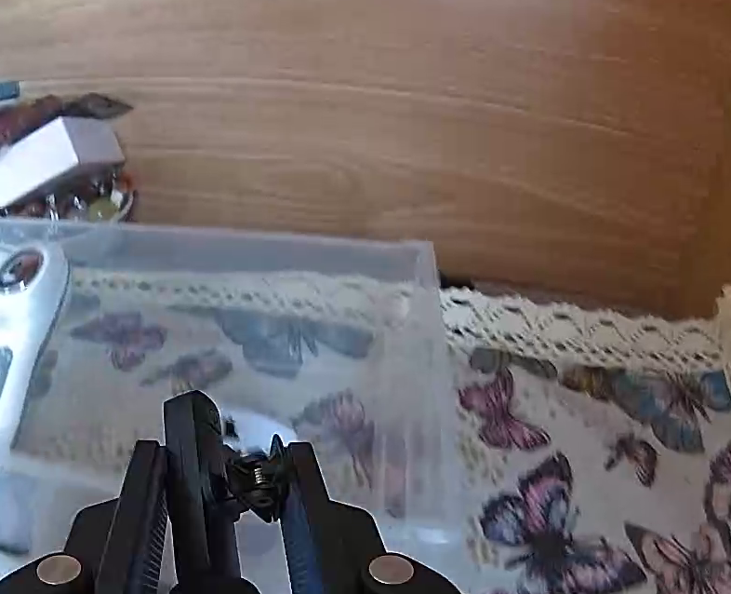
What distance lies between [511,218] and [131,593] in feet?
1.199

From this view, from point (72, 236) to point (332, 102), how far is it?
0.185m

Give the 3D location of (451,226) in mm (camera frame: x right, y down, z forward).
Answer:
(62, -49, 401)

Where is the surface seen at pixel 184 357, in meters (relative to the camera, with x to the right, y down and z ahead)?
(-0.098, 0.033, 0.302)

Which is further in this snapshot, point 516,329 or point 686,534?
point 516,329

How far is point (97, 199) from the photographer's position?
0.344 m

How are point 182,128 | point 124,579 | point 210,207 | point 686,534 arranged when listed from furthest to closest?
point 210,207 > point 182,128 > point 686,534 > point 124,579

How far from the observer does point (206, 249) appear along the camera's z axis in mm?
296

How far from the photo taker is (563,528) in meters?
0.239

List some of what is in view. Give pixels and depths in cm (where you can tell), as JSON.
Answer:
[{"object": "clear bin", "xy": [326, 264]}, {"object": "black clip-like gadget", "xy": [210, 544], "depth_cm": 10.1}]

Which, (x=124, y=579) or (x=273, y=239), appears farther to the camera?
(x=273, y=239)

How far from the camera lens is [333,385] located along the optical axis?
29.7 centimetres

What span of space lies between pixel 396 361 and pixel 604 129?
8.18 inches

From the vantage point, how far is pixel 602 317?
1.102 ft

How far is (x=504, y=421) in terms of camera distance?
11.37 inches

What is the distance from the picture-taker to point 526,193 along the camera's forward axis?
1.252ft

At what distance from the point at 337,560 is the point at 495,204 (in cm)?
33.9

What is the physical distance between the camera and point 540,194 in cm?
38.1
